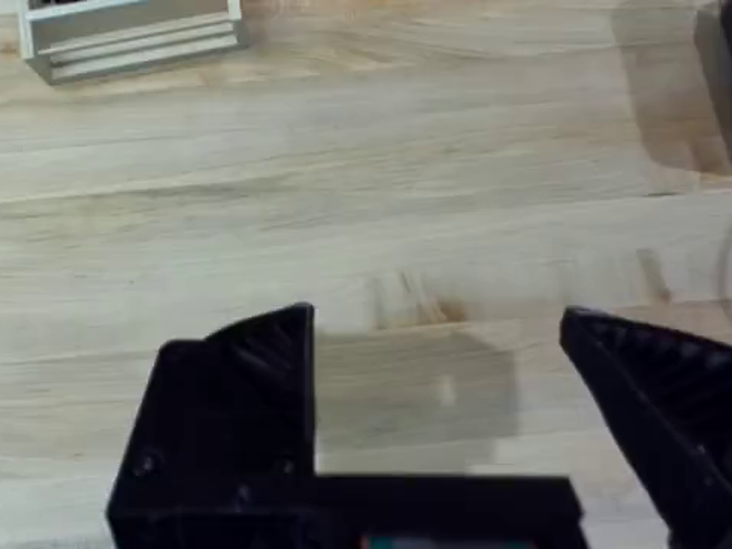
Estimate the distance from the camera to the surface at 665,273. Answer in centimeters. Roughly is fine.
=> 48
Estimate, in the real 3D scene, the distance from the surface at 665,273 to the surface at 558,38. Answer in centimeters. Roughly is fine.
=> 23
What's the distance to the surface at 642,200 from the camera position? Answer in centimeters. Roughly is fine.
=> 49
Between the surface at 642,200 and the surface at 238,249, what's the distance? Answer in centimeters. Roughly is fine.
=> 34
